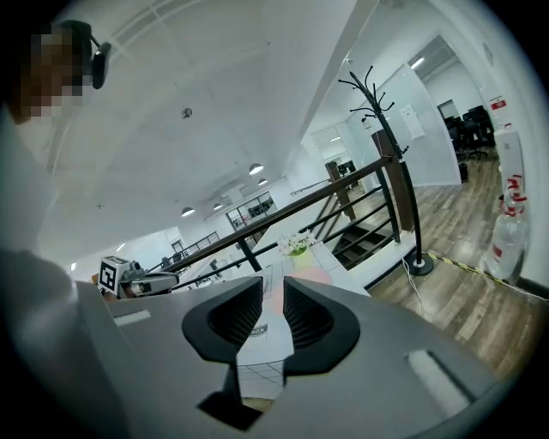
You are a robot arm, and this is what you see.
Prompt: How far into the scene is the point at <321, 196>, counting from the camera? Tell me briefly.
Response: Measured from the camera, the point at <321, 196> is 97.6 cm away.

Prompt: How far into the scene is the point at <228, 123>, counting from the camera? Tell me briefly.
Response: Measured from the camera, the point at <228, 123> is 290.5 cm away.

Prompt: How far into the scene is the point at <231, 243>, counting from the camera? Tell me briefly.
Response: Measured from the camera, the point at <231, 243> is 99.8 cm away.

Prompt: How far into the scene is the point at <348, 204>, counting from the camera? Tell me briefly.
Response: Measured from the camera, the point at <348, 204> is 102.4 cm away.

